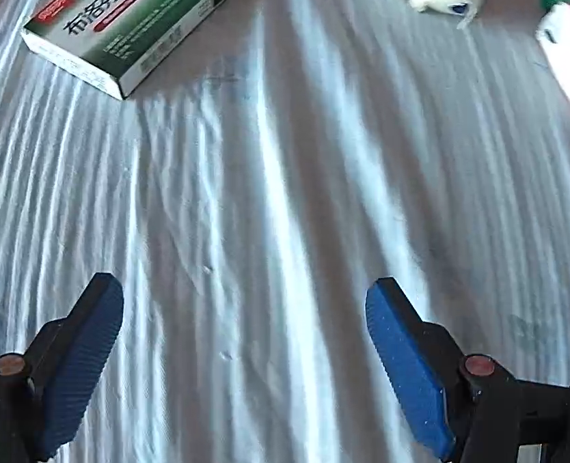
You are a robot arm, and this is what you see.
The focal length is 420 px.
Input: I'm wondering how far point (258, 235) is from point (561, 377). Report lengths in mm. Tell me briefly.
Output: Straight-line distance, point (561, 377) to point (258, 235): 193 millimetres.
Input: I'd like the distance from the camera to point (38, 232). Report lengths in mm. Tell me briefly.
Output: From the viewpoint of this photo, point (38, 232) is 180 millimetres away.
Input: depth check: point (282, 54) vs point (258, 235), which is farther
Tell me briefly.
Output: For point (282, 54) versus point (258, 235), the deeper object is point (282, 54).
